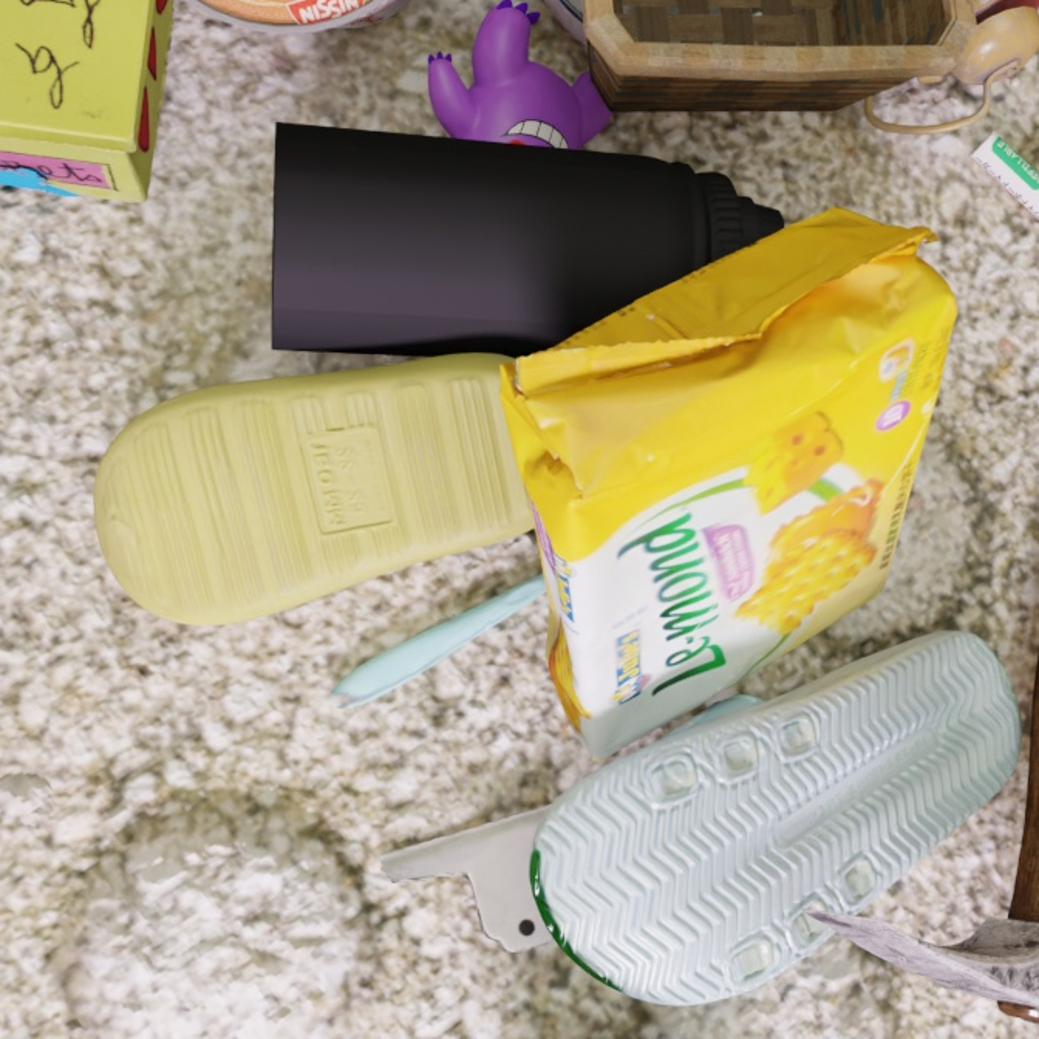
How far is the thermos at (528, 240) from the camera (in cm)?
57.0
